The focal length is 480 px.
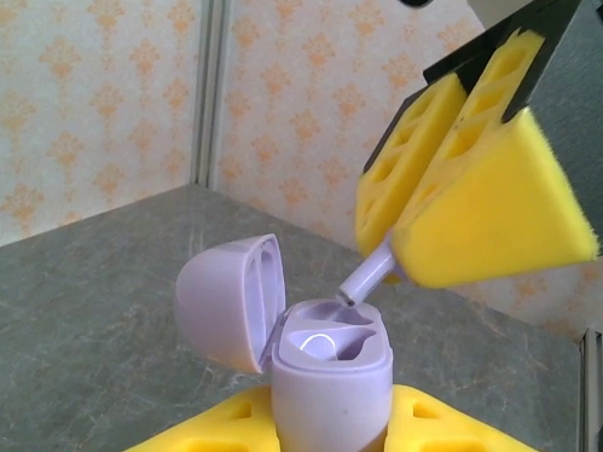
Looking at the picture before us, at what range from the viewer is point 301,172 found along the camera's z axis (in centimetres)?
85.1

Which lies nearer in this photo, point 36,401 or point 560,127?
point 560,127

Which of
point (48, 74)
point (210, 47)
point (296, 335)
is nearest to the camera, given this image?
point (296, 335)

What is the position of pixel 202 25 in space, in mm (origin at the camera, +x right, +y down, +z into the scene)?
(-168, -341, 827)

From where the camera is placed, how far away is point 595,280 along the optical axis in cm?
65.6

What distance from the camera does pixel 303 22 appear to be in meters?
0.767

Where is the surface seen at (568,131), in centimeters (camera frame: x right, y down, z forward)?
(5.4, -1.9, 9.3)

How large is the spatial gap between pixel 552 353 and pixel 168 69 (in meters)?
0.727

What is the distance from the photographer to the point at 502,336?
0.627 m

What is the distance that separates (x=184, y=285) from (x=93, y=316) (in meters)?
0.509

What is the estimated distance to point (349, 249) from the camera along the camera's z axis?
778 millimetres

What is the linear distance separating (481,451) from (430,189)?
56 mm

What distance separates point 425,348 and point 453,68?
48.0 cm

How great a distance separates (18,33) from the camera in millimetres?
587

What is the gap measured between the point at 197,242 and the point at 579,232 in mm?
654

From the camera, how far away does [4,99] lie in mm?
596

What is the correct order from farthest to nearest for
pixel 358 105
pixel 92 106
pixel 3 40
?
pixel 358 105
pixel 92 106
pixel 3 40

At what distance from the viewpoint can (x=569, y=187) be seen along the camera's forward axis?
3.61 inches

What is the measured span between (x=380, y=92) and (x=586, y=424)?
20.70 inches

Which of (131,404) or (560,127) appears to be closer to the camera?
(560,127)

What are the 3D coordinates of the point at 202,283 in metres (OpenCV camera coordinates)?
(-0.016, 0.009, 0.076)

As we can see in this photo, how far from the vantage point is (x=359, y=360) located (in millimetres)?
72

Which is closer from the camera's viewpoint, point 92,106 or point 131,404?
point 131,404
